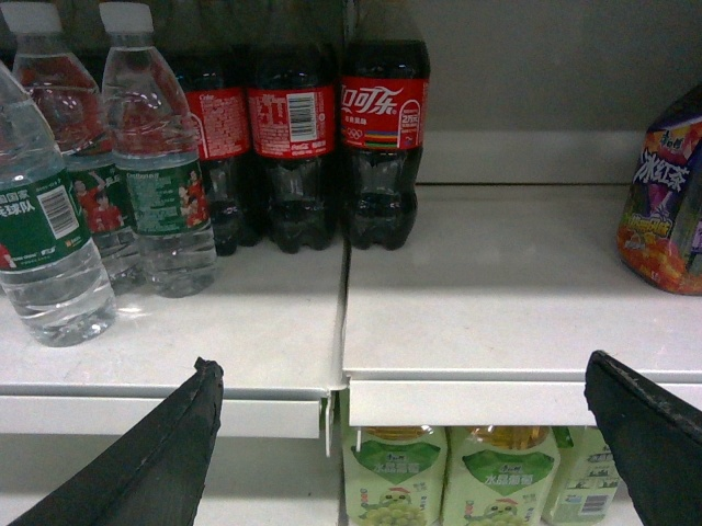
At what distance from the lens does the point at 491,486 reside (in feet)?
1.330

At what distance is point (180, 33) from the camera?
37.2 cm

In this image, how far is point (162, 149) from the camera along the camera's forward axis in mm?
323

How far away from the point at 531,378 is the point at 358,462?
0.192 meters

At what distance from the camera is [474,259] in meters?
0.426

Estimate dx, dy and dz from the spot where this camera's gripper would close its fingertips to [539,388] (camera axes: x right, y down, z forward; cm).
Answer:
(10.9, 5.3, 18.6)

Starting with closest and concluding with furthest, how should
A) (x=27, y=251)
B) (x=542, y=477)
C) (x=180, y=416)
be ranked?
(x=180, y=416)
(x=27, y=251)
(x=542, y=477)

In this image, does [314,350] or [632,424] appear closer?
[632,424]

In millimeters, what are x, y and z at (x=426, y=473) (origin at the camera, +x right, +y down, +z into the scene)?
(61, 186, 403)

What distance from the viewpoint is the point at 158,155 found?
322mm

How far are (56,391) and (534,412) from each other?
1.042 feet

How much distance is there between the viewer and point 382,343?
317 mm

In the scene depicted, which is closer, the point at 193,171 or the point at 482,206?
the point at 193,171

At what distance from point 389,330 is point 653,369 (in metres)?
0.179

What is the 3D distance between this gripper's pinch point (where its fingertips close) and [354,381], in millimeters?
194

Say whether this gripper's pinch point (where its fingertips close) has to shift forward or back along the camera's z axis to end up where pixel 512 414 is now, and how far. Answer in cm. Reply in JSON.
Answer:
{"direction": "forward", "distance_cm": 19.0}

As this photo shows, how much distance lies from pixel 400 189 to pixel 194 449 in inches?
13.97

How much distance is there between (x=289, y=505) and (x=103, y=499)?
0.476 m

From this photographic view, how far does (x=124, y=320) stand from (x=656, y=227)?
439mm

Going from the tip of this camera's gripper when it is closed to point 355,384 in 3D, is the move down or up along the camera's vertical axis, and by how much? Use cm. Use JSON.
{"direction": "down", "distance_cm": 5.0}

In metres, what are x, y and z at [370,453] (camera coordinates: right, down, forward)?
(0.009, 0.164, 0.397)

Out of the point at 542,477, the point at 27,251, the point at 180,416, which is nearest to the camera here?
the point at 180,416

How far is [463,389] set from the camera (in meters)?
0.289

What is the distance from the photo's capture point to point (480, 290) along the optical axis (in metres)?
0.377

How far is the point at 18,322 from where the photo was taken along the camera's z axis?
0.337 meters

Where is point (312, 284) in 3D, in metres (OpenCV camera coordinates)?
(-0.043, 0.010, 0.398)

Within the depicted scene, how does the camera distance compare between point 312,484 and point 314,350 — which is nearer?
point 314,350
